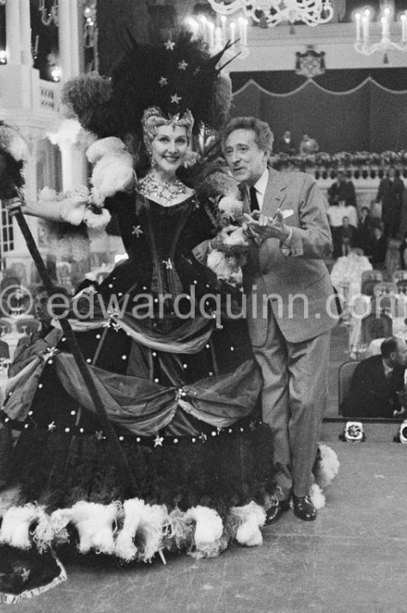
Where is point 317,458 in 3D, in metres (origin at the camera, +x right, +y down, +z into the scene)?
(0.48, 0.64, 4.07)

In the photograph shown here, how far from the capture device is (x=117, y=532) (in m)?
3.34

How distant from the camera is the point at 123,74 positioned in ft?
12.4

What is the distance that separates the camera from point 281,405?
3860 millimetres

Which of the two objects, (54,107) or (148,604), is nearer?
(148,604)

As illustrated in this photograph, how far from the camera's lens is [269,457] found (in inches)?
149

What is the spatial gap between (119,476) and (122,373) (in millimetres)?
412

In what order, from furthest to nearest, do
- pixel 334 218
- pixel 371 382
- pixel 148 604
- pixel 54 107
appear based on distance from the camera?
pixel 334 218 → pixel 54 107 → pixel 371 382 → pixel 148 604

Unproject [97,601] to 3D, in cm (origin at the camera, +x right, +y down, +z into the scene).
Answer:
(-34, 95, 309)

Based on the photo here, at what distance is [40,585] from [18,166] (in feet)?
4.75

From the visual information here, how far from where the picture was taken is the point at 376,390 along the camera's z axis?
19.6ft

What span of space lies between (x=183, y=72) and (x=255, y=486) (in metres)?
1.64

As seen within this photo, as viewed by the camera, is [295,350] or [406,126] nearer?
[295,350]

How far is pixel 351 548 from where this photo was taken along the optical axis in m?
3.49

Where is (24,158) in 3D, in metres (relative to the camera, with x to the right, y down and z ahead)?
(-0.64, -0.53, 3.43)

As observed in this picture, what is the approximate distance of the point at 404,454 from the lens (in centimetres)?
470

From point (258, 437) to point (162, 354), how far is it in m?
0.50

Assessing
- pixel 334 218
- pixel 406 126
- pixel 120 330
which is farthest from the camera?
pixel 406 126

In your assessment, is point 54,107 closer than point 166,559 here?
No

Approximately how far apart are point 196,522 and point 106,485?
0.35 meters

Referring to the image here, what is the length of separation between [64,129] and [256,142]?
2.67 feet

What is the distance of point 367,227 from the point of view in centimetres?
1792

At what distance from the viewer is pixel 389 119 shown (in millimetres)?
23404
